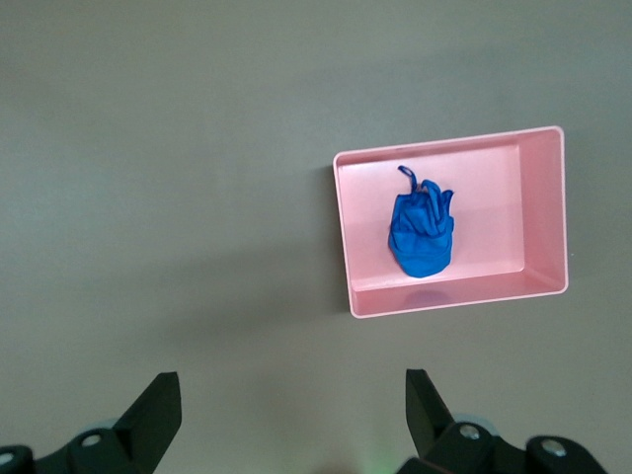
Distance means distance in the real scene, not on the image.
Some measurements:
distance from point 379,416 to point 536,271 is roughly 37.4 centimetres
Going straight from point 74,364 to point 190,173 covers 40.9 centimetres.
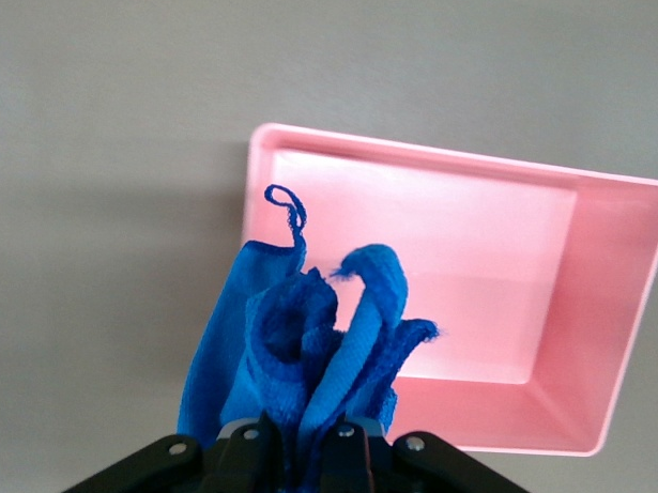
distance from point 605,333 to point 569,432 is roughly 10.1 centimetres
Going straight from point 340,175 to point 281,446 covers 28.5 centimetres.
